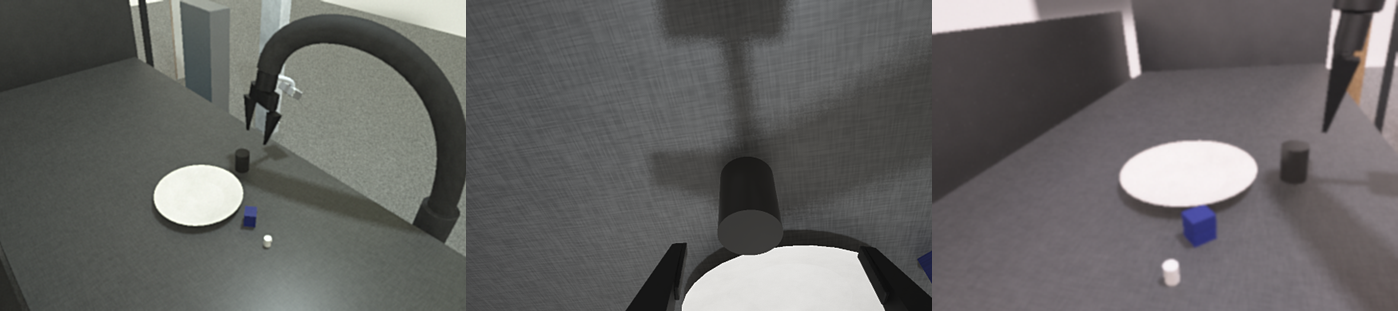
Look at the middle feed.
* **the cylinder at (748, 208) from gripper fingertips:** 0.049 meters
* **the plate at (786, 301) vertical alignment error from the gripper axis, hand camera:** down by 0.188 meters
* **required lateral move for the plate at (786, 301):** right
